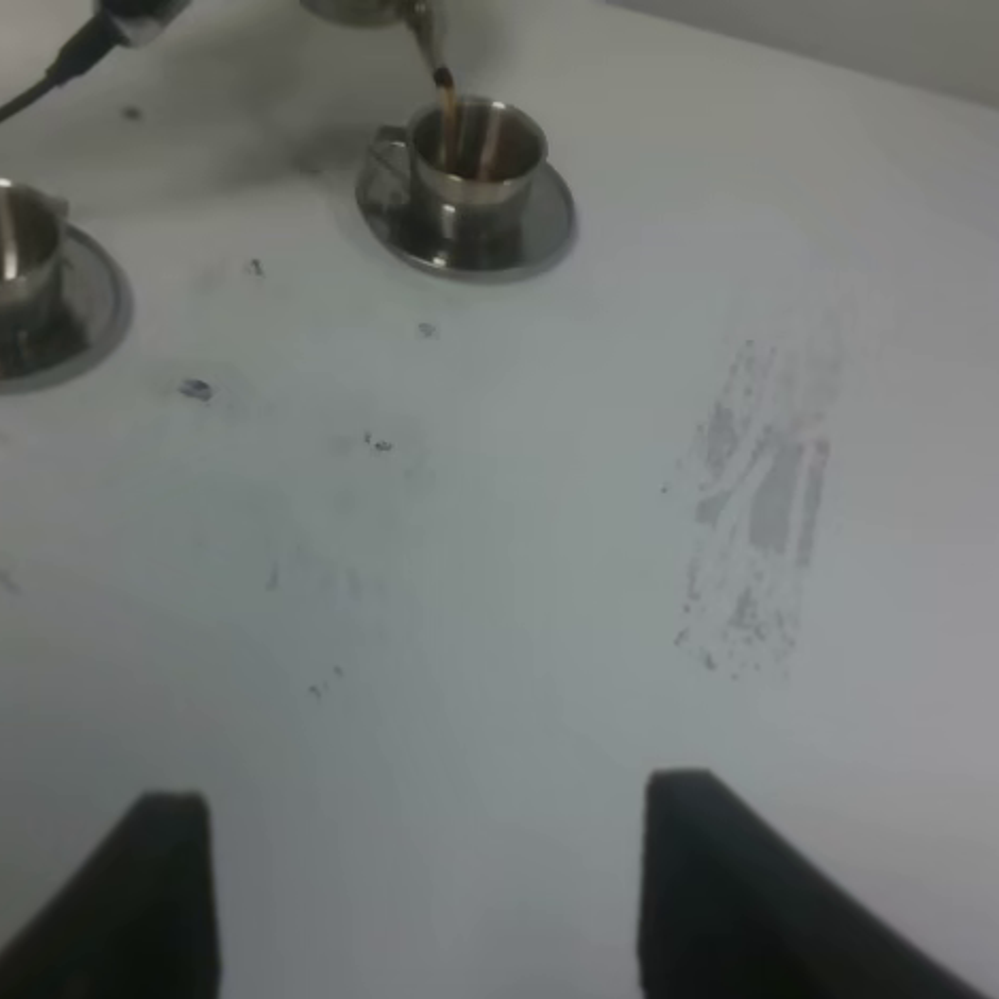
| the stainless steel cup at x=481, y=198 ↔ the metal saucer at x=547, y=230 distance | 43 mm |
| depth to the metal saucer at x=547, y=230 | 551 mm |
